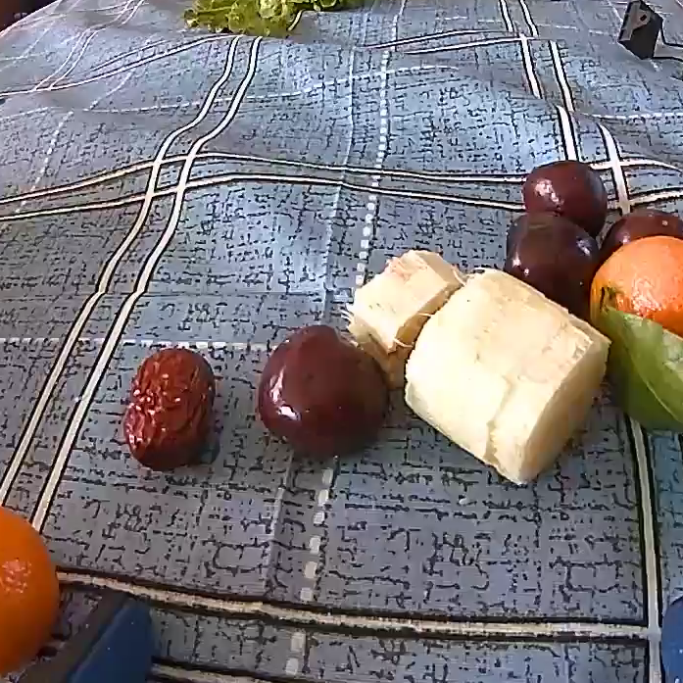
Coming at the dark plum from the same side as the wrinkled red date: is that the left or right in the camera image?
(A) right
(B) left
(B) left
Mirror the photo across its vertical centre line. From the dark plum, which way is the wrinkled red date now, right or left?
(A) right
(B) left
(A) right
